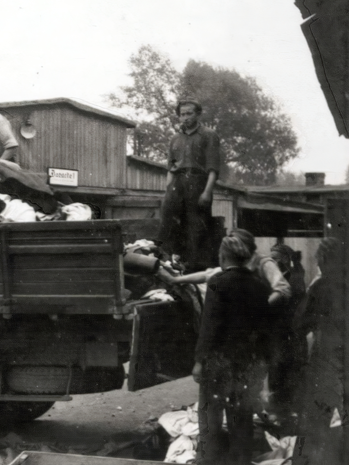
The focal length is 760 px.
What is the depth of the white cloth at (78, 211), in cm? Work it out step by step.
Edges: (61, 211), (92, 211)
Physical size ≈ 24.0 cm
Size in pixels = 92 − 61 = 31 px
Distance = focal length × physical size ÷ size in pixels = 760 × 24.0 ÷ 31 = 588.4 cm
